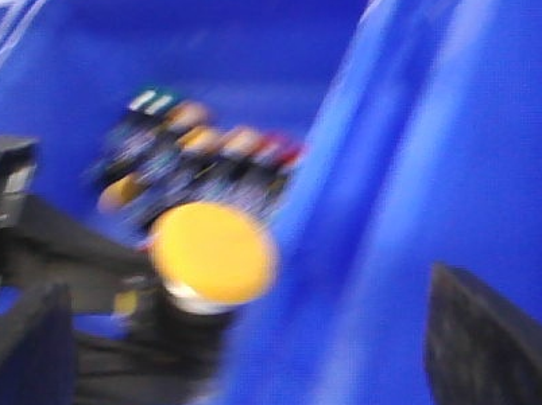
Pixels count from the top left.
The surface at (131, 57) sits 64.9 cm from the camera.
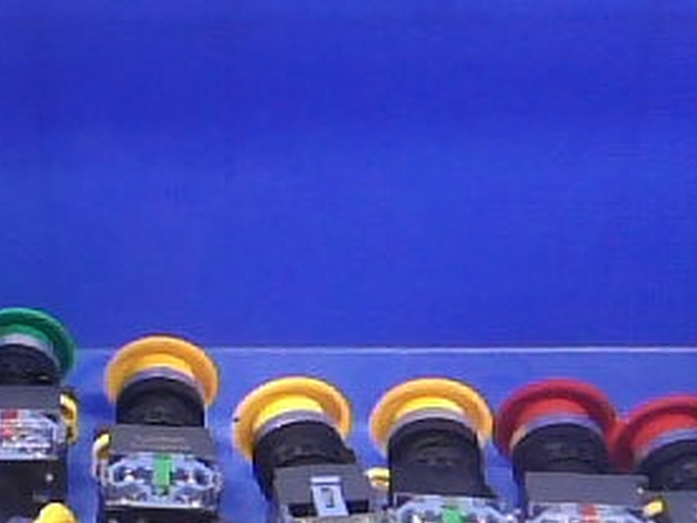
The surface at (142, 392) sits 39.2 cm from the camera.
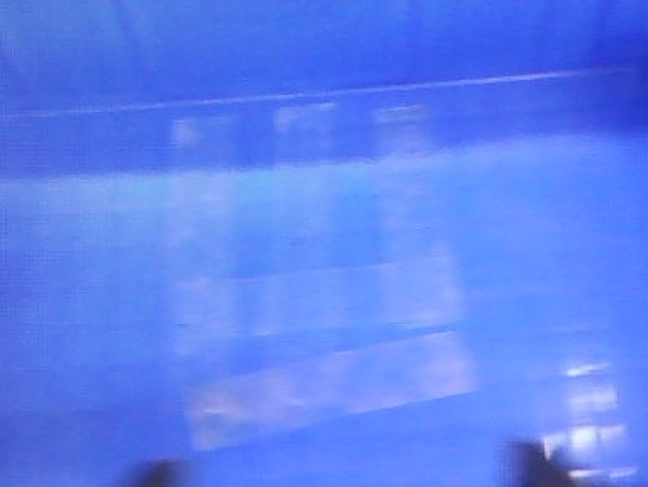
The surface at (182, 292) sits 38.5 cm from the camera.
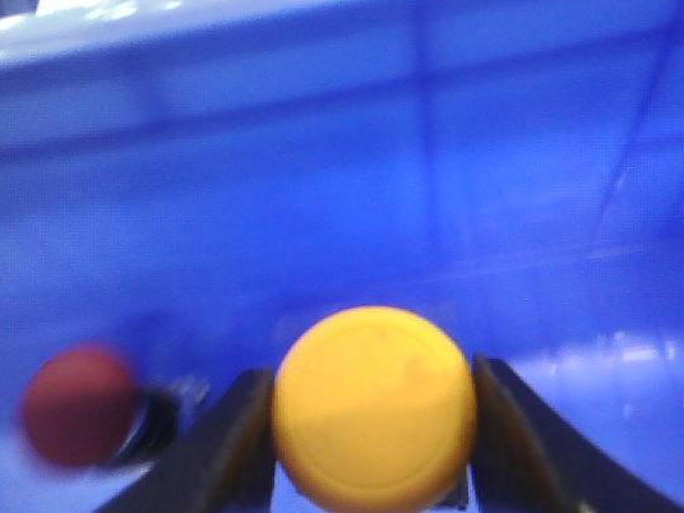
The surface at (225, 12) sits 13.4 cm from the camera.
